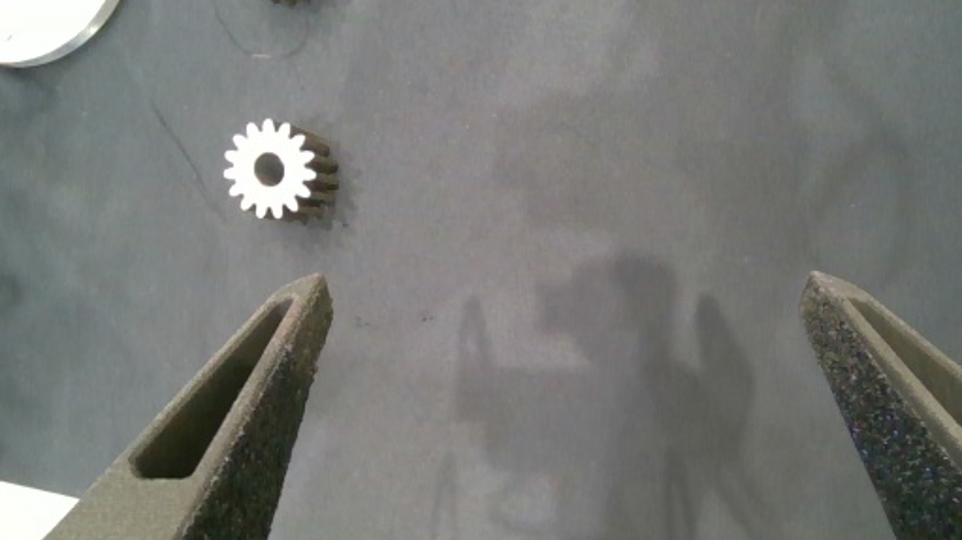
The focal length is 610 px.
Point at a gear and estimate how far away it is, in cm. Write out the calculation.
Location: (281, 172)
Opposite edges: (228, 168), (336, 168)
Span in pixels = 336 − 228 = 108 px
Real span ≈ 4.5 cm
Distance = focal length × real span ÷ span in pixels = 610 × 4.5 ÷ 108 = 25.4 cm
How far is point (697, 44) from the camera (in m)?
0.25
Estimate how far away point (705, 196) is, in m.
0.26
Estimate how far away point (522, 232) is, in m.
0.27
